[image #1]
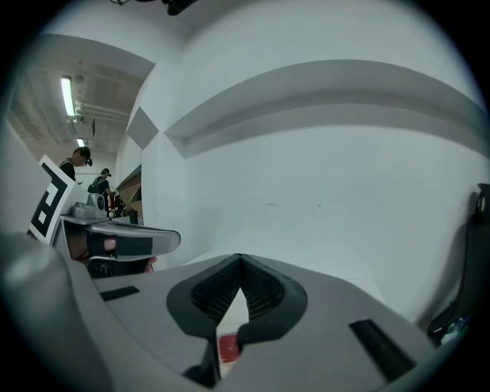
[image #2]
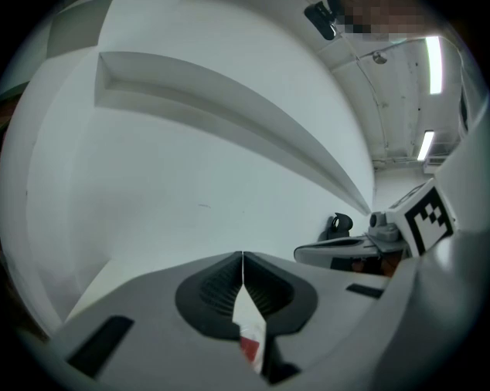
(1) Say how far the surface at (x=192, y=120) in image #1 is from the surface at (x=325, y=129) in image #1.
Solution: ~0.610 metres
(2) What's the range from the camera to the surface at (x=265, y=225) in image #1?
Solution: ~0.455 metres
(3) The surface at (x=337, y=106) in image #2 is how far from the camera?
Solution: ~0.803 metres
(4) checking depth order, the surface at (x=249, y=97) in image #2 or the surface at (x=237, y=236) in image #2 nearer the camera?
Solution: The surface at (x=249, y=97) in image #2
